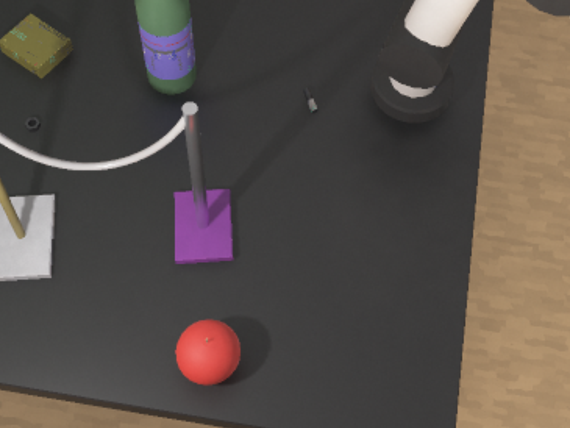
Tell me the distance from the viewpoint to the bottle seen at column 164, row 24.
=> 1.40 meters.
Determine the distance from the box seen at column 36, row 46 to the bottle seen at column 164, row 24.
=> 0.27 meters.
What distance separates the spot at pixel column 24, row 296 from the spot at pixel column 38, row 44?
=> 0.41 meters.
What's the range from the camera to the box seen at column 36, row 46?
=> 1.56 meters.
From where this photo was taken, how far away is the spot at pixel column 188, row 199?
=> 1.46 meters.
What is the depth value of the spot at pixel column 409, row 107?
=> 1.52 meters.
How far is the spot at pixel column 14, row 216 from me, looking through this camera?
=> 1.37 meters.
